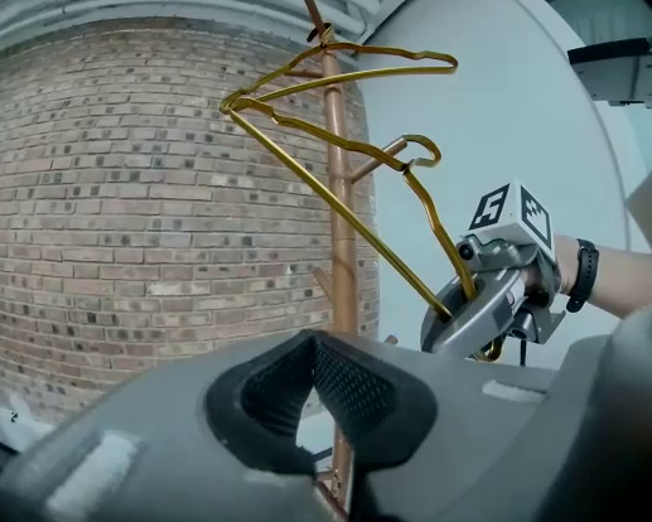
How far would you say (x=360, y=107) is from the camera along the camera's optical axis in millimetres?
909

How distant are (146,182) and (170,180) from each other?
87 mm

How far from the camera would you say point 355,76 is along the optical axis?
0.19m

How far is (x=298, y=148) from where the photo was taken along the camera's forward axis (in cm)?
73.8

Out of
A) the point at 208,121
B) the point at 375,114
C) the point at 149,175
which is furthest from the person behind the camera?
the point at 375,114

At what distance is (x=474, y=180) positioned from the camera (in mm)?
561

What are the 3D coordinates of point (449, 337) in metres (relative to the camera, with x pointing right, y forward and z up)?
(0.101, 0.139, -0.063)

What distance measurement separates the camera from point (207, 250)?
0.58m

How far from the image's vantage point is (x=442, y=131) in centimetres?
61.6

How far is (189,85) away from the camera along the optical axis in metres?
0.46

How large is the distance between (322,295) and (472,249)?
2.282 feet

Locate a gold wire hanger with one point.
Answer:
(391,260)

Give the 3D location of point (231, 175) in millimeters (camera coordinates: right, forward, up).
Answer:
(-347, 605, 312)

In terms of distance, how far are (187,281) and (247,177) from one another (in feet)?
1.45

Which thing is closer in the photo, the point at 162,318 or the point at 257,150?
the point at 162,318

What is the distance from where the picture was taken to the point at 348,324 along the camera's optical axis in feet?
0.77

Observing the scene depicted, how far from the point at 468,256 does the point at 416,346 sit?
2.680 feet

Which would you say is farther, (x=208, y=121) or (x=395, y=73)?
(x=208, y=121)
